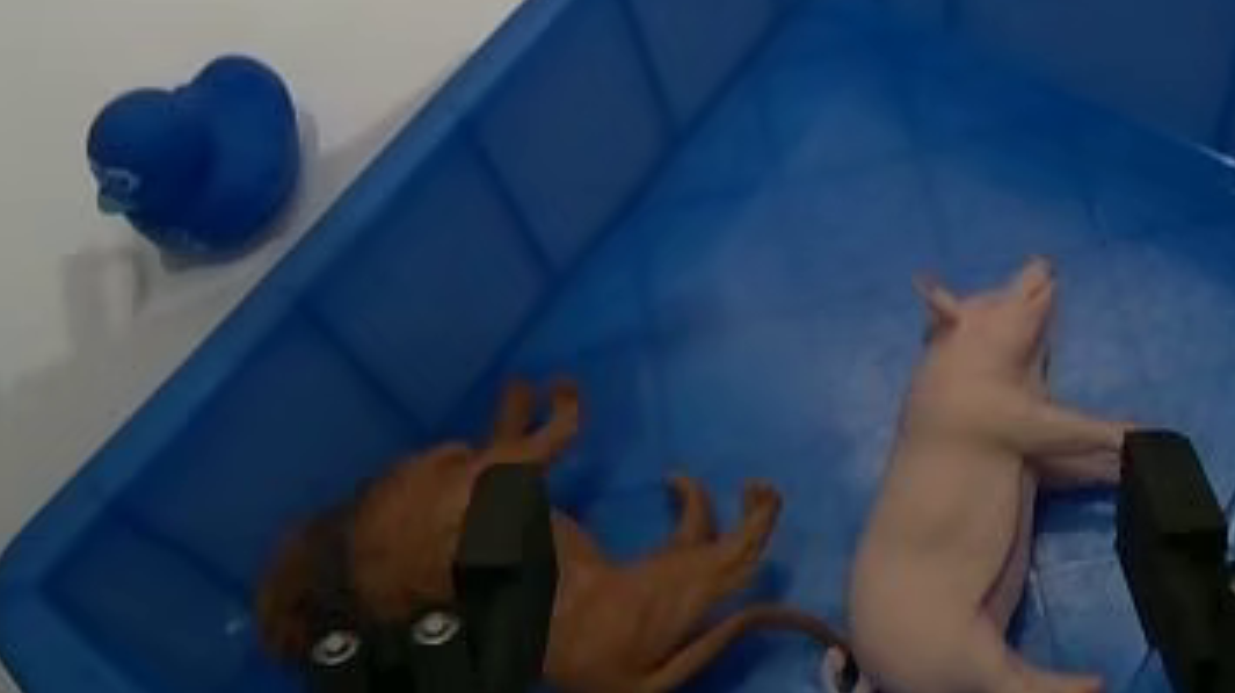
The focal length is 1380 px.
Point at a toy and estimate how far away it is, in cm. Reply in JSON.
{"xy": [944, 558], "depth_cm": 25.4}
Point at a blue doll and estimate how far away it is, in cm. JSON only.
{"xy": [193, 161], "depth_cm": 33.0}
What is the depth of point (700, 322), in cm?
31.7
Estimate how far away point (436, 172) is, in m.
0.272
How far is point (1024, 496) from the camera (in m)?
0.263
